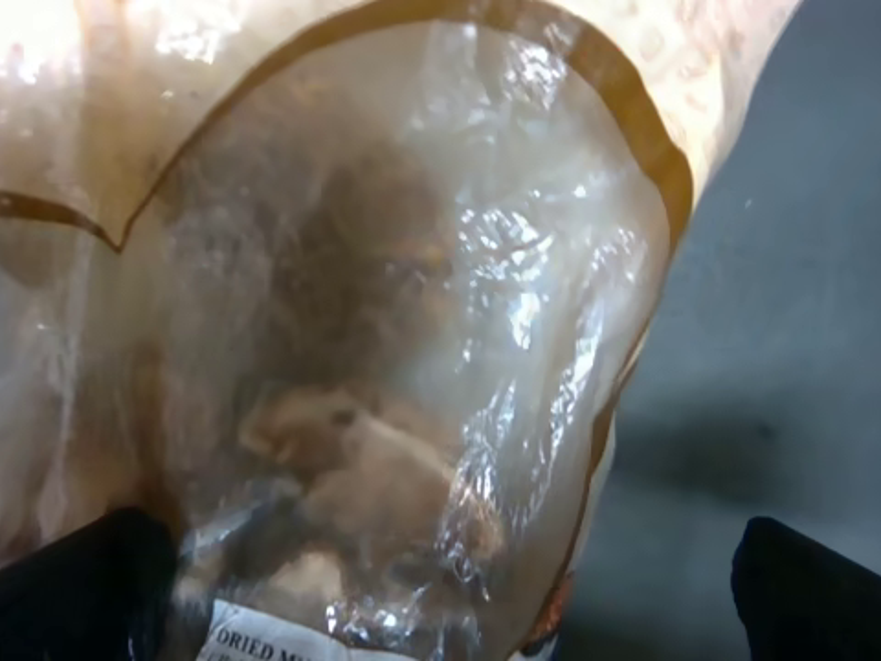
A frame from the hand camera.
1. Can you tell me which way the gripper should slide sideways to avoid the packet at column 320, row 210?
right
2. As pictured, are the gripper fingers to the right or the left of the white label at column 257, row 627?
right
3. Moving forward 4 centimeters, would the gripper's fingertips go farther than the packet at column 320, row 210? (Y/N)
Y
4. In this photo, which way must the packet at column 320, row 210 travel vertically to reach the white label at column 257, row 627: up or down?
down
